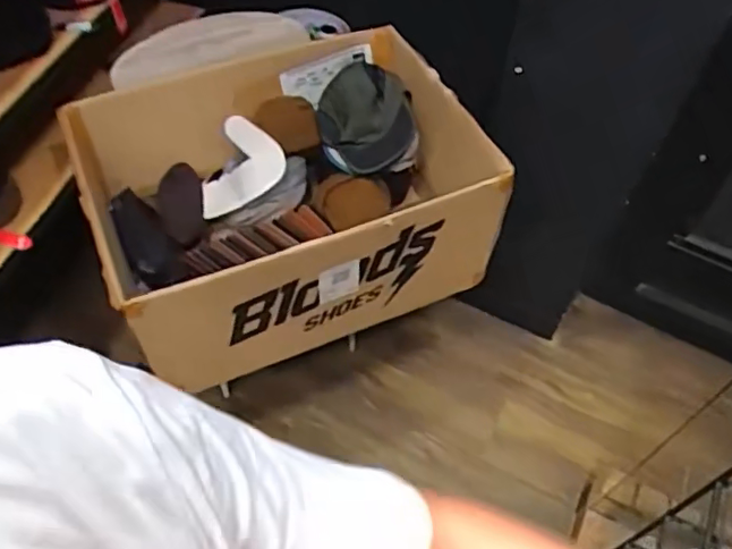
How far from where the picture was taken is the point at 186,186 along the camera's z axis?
1344 millimetres

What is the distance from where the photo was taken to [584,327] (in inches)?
74.16

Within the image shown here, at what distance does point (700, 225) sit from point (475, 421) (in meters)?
0.726

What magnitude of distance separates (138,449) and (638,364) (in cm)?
177.5

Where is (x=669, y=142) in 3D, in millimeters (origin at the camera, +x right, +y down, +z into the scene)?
(627, -273, 1361)

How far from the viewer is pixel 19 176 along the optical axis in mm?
1236

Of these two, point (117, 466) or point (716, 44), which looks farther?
point (716, 44)

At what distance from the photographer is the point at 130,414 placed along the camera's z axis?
25.3 centimetres

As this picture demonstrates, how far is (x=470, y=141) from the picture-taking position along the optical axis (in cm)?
135.4

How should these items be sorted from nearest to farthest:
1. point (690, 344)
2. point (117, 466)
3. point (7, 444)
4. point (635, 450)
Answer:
point (7, 444) → point (117, 466) → point (635, 450) → point (690, 344)

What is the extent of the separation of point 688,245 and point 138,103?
51.04 inches

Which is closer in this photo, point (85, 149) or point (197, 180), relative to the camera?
point (85, 149)

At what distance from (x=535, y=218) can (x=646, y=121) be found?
1.382 ft

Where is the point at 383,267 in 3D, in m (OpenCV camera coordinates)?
(0.032, -0.013, 1.189)

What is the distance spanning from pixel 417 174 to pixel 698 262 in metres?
0.767

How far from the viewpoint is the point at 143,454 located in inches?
9.78

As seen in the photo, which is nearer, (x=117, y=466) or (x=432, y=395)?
(x=117, y=466)

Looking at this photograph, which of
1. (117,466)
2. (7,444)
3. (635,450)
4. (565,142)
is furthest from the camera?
(635,450)

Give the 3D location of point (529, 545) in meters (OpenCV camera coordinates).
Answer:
(0.104, 0.171, 0.416)

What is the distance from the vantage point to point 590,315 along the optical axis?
1.888m

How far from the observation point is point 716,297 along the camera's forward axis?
1678mm

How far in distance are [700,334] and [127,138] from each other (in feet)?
5.001

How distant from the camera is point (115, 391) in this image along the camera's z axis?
0.834 feet
